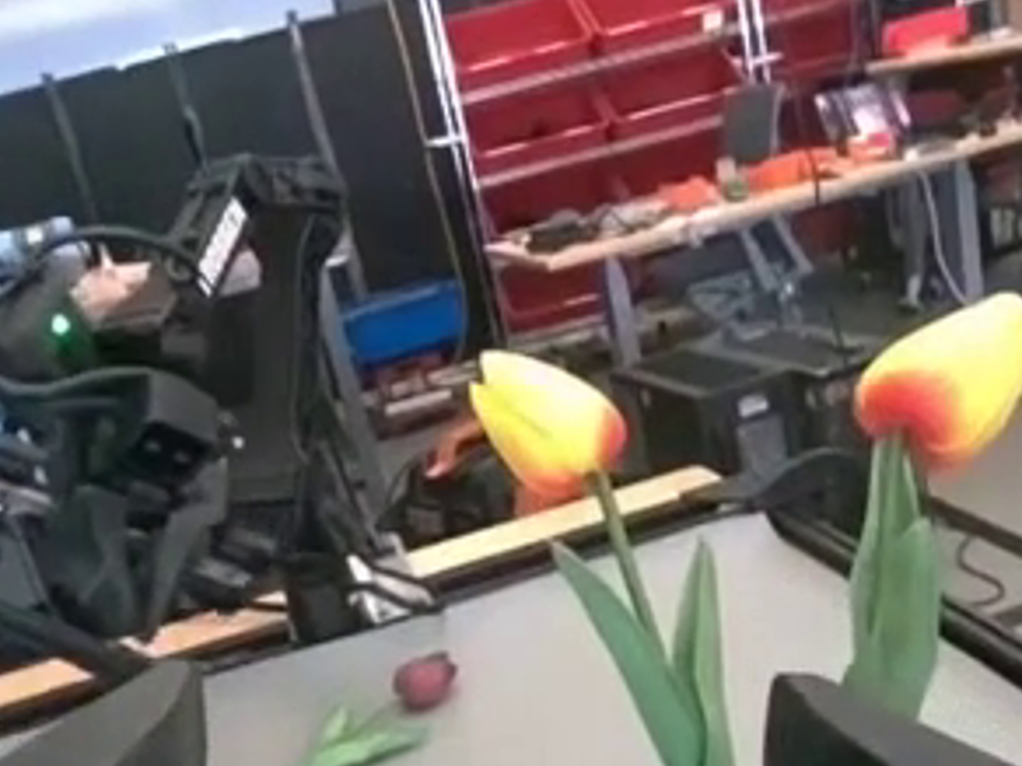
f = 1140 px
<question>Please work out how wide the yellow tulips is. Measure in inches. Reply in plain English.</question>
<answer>The real-world width of the yellow tulips is close to 1.3 inches.</answer>
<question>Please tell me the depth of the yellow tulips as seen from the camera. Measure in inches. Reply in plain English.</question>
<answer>Measured from the camera, the yellow tulips is 12.6 inches away.</answer>
